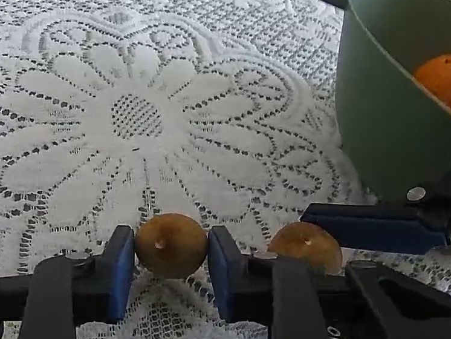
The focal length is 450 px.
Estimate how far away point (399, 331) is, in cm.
6.4
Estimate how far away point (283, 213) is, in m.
0.208
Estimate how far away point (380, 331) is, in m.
0.068
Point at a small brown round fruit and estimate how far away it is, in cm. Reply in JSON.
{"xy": [171, 243], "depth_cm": 15.0}
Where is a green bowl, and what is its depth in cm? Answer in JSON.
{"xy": [403, 139], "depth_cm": 17.5}
